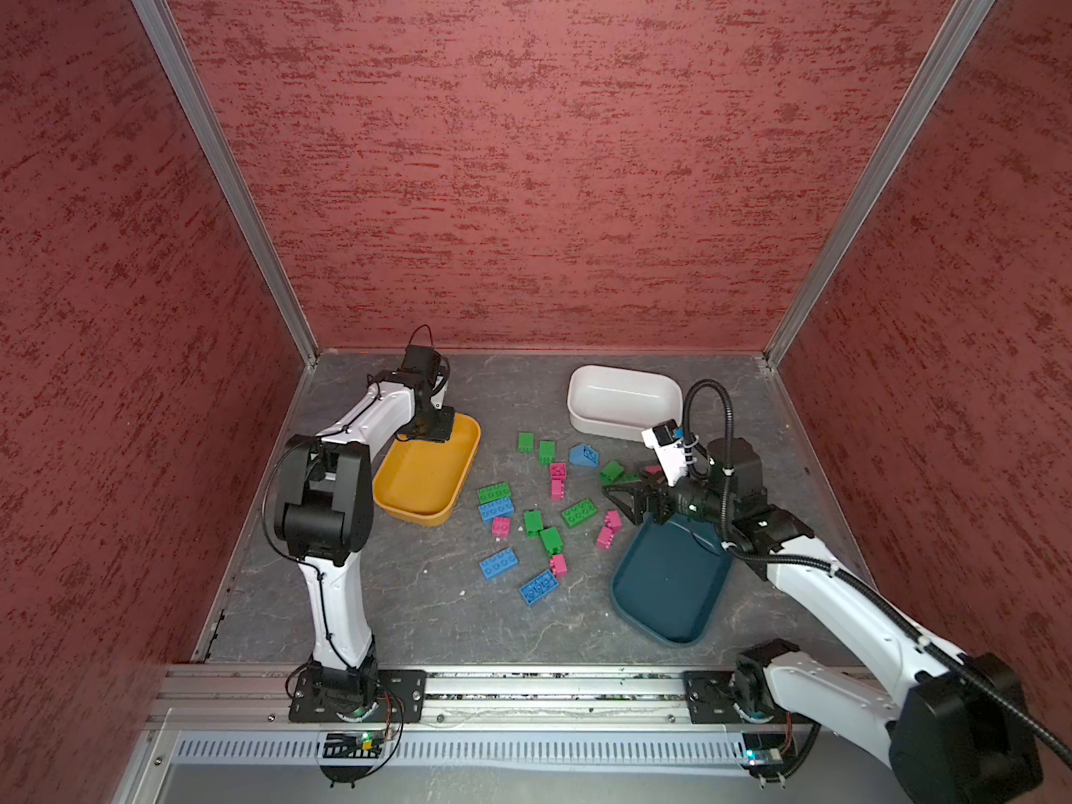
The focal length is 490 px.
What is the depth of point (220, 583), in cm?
91.5
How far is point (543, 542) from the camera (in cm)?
89.6
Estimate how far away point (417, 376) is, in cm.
75.4
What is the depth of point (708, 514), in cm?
68.2
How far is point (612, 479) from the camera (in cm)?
98.1
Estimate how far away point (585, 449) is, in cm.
102.3
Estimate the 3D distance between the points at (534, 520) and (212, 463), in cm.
60.1
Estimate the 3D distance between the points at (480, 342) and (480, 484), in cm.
42.6
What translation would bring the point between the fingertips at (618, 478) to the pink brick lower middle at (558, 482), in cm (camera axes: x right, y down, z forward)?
-8.8, 3.5, 16.7
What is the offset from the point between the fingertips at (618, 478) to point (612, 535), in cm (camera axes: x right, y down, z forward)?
0.7, 12.3, 9.6
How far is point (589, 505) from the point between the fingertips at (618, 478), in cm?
16.7
